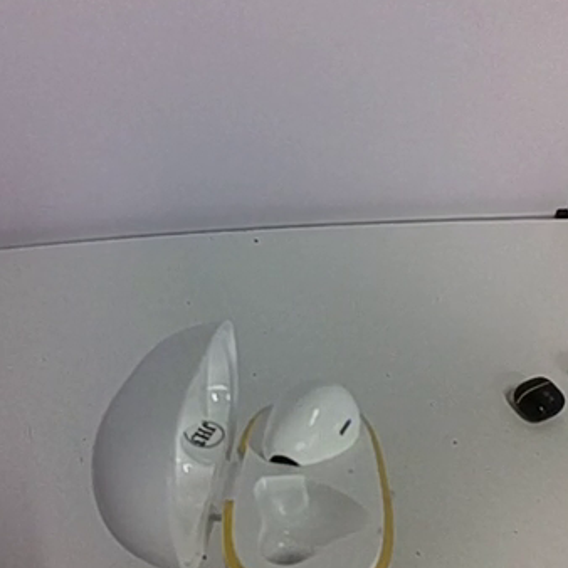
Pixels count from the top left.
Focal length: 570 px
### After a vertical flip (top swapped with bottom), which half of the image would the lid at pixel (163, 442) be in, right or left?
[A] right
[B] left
B

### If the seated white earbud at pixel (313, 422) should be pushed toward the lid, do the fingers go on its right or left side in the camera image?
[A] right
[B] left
A

